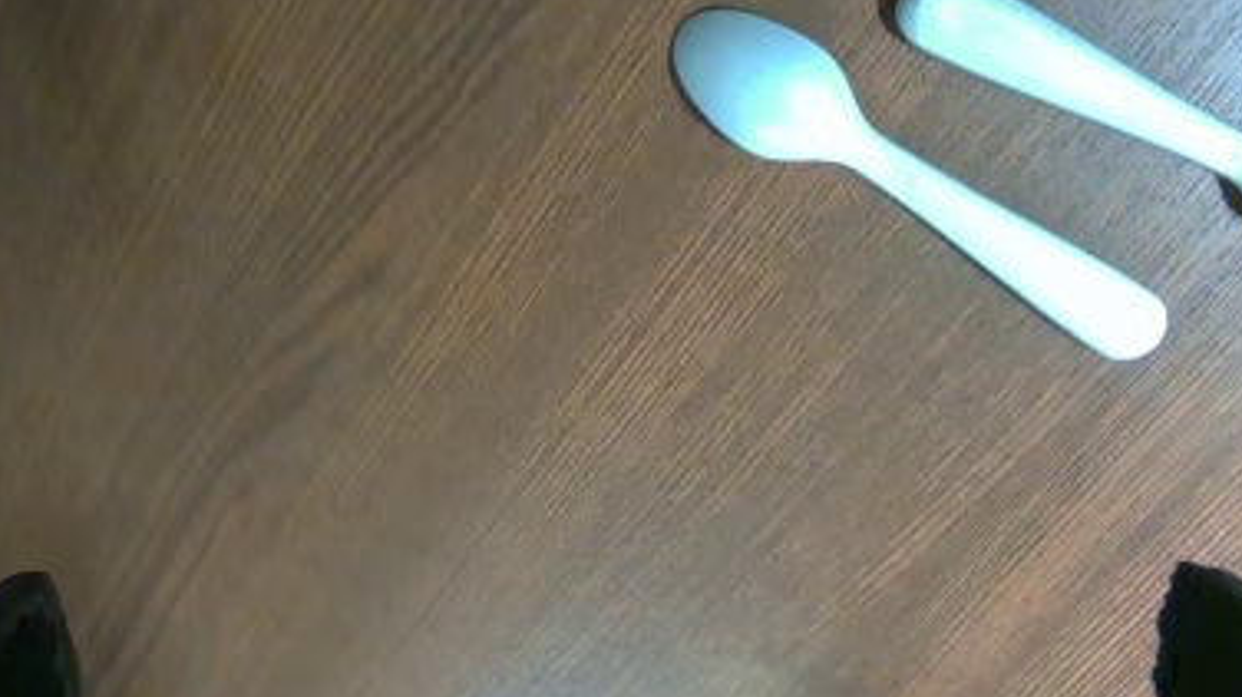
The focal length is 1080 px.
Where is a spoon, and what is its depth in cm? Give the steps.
Pixel: (764, 80)
Endpoints: (678, 37), (1165, 316)
Apparent span = √((1165 - 678)² + (316 - 37)²) = 561 px
Real span ≈ 15.7 cm
Distance = focal length × real span / apparent span = 1080 × 15.7 / 561 = 30.2 cm
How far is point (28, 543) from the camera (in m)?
0.375
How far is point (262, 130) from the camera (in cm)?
31.3
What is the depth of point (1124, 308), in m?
0.297
